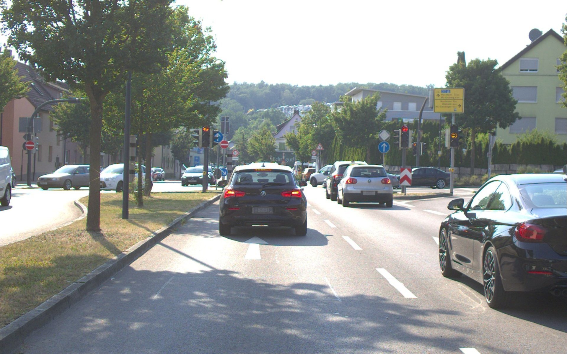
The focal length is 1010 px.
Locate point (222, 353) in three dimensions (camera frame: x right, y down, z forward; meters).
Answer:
(-0.47, 1.42, 8.04)

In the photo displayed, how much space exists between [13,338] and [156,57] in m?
10.5

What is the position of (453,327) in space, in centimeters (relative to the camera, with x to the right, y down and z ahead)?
(159, 142, 936)

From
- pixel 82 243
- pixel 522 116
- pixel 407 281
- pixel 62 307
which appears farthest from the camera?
pixel 522 116

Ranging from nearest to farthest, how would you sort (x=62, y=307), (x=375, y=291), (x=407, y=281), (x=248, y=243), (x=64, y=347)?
1. (x=64, y=347)
2. (x=62, y=307)
3. (x=375, y=291)
4. (x=407, y=281)
5. (x=248, y=243)

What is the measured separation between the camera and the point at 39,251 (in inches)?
585

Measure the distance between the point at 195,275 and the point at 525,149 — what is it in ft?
222

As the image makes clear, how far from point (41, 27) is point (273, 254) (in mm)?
5195

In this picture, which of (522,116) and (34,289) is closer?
(34,289)

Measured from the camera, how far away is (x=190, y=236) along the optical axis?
20.1 metres

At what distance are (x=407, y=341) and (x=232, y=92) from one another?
30960 mm

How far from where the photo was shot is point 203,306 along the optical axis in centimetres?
1061

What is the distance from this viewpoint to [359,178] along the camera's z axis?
34.8 metres

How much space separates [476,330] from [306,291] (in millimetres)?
3052

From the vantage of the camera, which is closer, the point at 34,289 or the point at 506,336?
the point at 506,336

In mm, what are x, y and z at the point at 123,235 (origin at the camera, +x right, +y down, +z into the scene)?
(-2730, 1072, 17516)

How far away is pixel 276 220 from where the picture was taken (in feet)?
64.5

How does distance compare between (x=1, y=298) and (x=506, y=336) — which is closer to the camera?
(x=506, y=336)

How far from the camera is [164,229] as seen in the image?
1989cm

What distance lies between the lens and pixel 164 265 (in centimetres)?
1461

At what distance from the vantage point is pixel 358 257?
16021 mm

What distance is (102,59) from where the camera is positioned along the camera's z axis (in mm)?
17345

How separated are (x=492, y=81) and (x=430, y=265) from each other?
6266 cm
